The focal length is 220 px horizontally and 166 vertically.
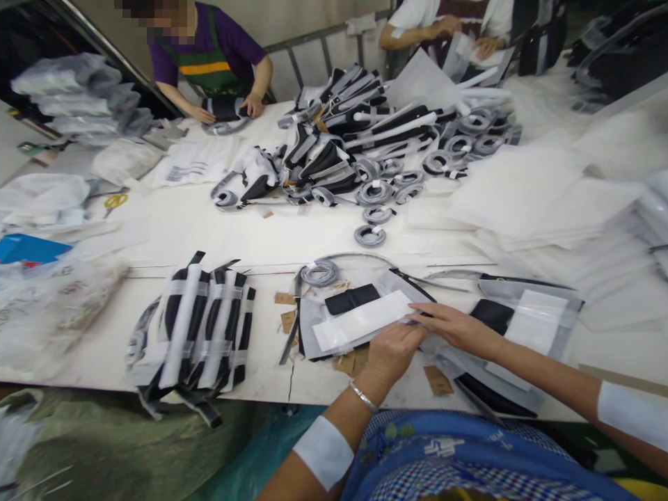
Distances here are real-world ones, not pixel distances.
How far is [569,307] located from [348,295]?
17.12 inches

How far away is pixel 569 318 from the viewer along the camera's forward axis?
0.39 metres

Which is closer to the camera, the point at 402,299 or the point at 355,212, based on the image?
the point at 402,299

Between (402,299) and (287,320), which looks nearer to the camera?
(402,299)

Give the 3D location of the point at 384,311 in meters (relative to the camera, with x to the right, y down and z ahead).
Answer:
(0.108, 0.170, 0.451)

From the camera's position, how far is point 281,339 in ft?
1.82

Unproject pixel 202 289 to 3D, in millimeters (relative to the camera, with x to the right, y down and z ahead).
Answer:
(-310, 122, 521)

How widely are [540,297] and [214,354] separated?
27.01 inches

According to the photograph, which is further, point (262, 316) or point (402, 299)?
point (262, 316)

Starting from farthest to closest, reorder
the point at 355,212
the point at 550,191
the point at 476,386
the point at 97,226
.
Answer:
1. the point at 97,226
2. the point at 355,212
3. the point at 550,191
4. the point at 476,386

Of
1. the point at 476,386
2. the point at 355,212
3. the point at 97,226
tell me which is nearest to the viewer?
the point at 476,386

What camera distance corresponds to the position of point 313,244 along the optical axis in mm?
725

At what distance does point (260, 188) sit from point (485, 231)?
0.69m

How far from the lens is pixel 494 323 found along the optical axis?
46.0 centimetres

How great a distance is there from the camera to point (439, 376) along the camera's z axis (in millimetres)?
443

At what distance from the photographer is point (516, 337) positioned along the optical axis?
40.4 centimetres

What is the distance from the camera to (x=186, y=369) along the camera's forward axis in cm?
41.8

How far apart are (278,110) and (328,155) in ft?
2.48

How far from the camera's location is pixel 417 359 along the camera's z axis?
1.527ft

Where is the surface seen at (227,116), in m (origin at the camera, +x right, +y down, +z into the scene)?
(-0.578, -0.962, 1.200)

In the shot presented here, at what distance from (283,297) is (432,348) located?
1.305 feet

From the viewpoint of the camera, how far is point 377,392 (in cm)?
32.5

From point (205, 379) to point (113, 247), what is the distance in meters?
0.81
